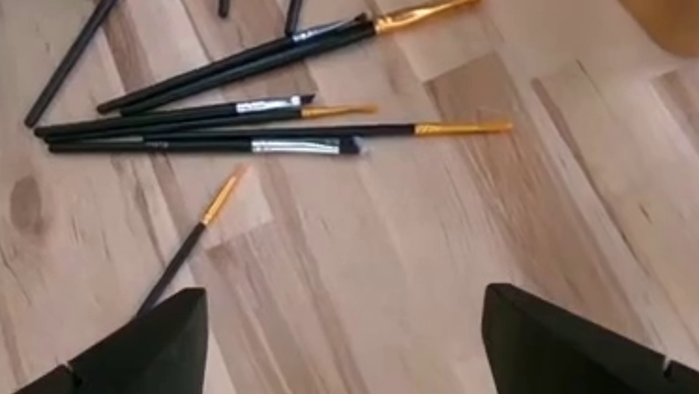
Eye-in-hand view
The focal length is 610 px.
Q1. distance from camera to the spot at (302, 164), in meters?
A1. 0.282

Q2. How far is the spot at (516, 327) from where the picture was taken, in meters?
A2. 0.094

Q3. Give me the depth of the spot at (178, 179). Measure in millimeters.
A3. 284

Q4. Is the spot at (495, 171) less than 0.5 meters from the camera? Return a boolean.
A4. True

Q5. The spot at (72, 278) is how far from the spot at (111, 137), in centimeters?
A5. 7.0

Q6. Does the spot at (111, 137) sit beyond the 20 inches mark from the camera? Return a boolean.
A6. False

